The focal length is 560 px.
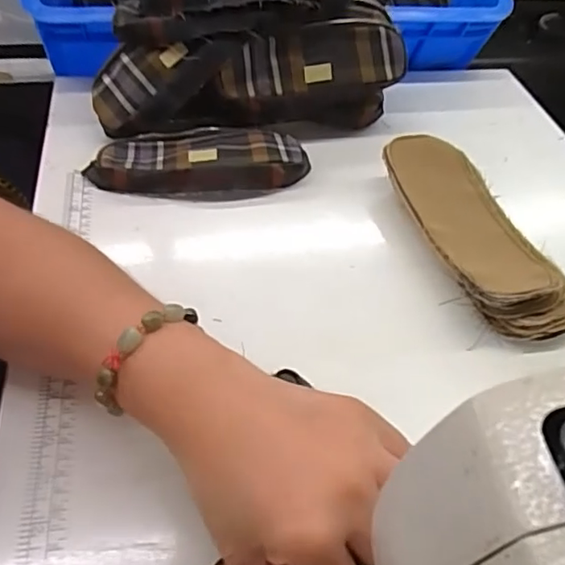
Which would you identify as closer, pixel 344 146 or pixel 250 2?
pixel 250 2

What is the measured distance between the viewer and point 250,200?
19.17 inches

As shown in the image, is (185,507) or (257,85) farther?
(257,85)

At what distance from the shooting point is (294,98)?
522 mm

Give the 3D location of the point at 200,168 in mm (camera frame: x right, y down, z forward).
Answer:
(-71, -98, 480)

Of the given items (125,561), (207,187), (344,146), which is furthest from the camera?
(344,146)

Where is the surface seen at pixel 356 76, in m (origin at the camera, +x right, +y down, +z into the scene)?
(0.071, -0.197, 0.530)

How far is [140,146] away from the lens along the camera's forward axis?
1.672ft

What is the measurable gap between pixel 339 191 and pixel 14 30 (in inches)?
20.21

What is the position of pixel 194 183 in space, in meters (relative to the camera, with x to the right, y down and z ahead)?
(-0.076, -0.085, 0.478)

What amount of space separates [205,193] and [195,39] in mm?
139

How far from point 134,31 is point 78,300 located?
0.987 ft

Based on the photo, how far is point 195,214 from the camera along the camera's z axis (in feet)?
1.563

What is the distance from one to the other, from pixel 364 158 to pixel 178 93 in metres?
0.183

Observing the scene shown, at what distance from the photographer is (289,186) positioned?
1.651 feet

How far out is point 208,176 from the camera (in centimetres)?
48.0

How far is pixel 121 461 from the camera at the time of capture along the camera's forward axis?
320 mm

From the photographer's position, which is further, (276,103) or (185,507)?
(276,103)

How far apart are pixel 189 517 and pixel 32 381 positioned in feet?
0.446

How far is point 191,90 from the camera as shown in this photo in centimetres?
49.9

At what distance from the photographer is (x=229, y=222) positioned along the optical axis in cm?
48.0

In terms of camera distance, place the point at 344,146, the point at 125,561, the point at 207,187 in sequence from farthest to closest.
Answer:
the point at 344,146 → the point at 207,187 → the point at 125,561

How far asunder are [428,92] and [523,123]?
4.34 inches
